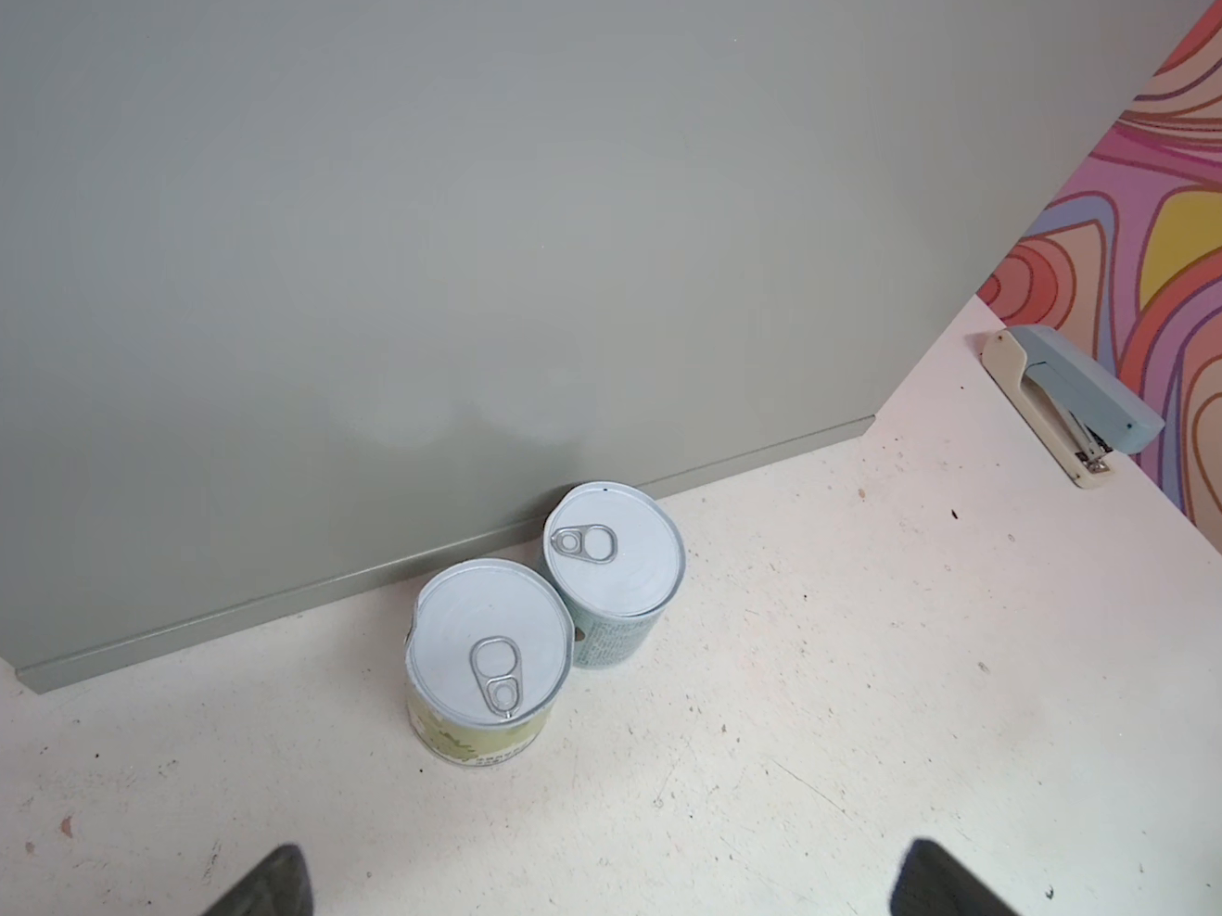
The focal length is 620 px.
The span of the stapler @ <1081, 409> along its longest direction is 5.3 inches.
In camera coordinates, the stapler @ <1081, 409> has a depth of 20.7 inches.
